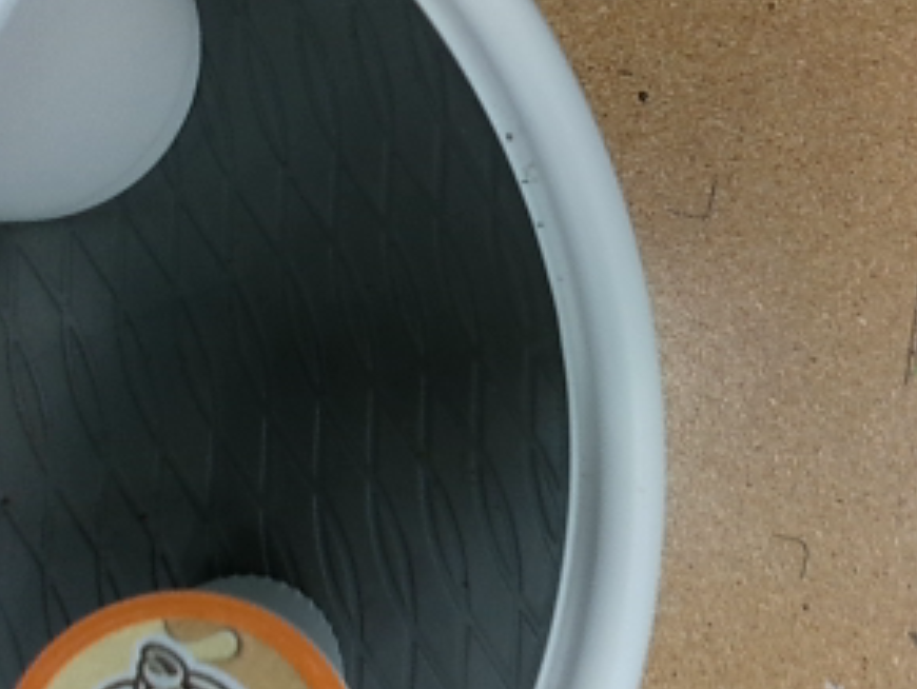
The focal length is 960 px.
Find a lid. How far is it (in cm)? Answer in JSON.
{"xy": [175, 655], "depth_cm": 13.2}
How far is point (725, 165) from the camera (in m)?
0.361
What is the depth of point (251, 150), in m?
0.176
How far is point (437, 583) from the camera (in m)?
0.177
